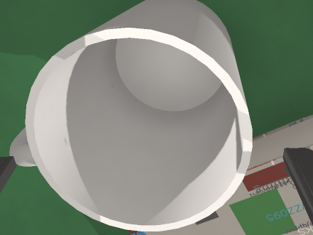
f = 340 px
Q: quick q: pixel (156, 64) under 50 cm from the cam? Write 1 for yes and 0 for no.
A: 1
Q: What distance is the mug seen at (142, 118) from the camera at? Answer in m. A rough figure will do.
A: 0.21 m
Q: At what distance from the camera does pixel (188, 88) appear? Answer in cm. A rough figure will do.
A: 22 cm
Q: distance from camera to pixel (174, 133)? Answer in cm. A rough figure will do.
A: 20 cm
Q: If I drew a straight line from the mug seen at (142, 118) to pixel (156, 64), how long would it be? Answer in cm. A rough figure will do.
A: 4 cm
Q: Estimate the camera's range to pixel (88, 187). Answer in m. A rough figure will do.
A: 0.14 m
